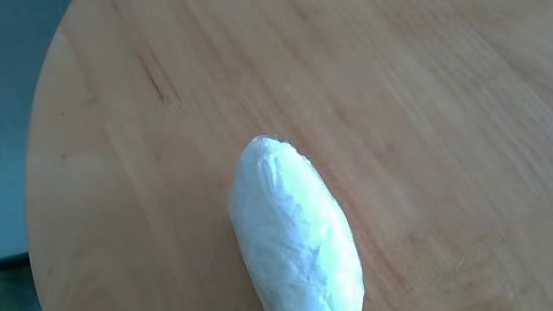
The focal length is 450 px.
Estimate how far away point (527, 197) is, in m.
0.232
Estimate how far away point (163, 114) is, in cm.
24.9
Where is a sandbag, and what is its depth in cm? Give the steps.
Location: (299, 265)
Opposite edges: (256, 289), (359, 260)
Size in pixels = √((359 − 256)² + (289 − 260)²) = 107 px
True size ≈ 4.1 cm
Depth = focal length × true size / size in pixels = 450 × 4.1 / 107 = 17.2 cm
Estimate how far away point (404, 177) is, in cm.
23.5
